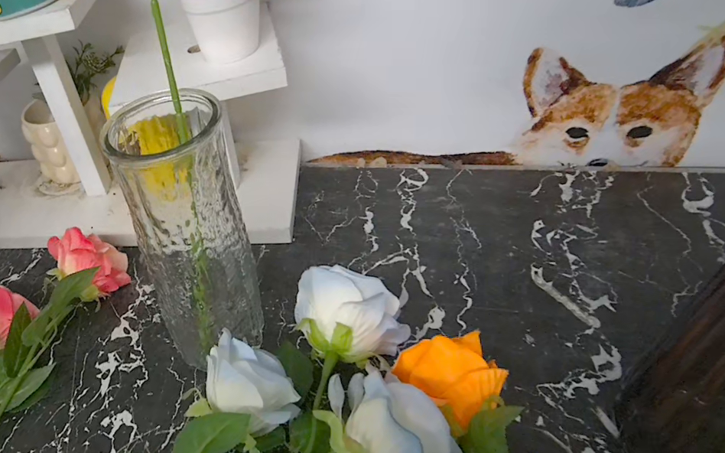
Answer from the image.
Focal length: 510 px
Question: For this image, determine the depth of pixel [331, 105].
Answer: ~583 mm

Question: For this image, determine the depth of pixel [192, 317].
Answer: ~359 mm

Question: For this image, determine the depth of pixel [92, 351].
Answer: ~408 mm

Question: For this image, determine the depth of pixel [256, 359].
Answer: ~332 mm

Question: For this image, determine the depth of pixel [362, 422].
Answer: ~306 mm

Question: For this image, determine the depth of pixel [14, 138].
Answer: ~630 mm

